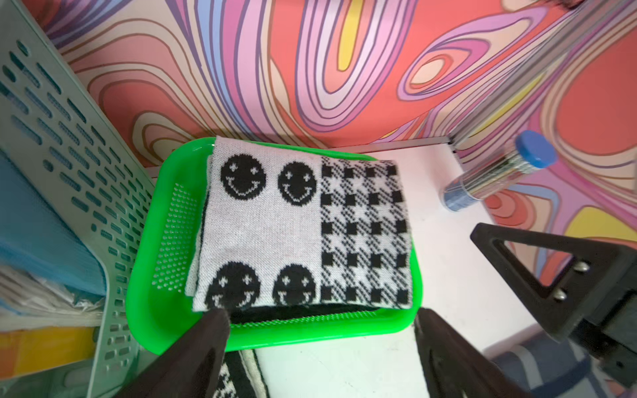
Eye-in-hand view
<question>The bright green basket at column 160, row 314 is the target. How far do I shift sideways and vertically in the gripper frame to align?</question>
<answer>0.180 meters to the left, 0.139 meters down.</answer>
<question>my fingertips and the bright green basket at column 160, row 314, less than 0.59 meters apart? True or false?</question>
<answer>True.</answer>
